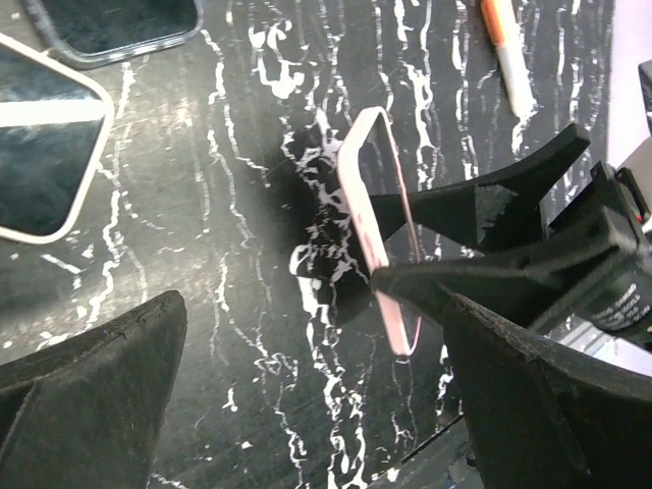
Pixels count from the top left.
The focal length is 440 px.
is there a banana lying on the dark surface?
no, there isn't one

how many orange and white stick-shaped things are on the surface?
there's just one.

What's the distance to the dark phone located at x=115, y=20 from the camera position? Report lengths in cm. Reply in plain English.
That's 20 cm.

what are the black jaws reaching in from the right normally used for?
gripping and picking things up

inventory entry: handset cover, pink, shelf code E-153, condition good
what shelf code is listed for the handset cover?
the shelf code is E-153.

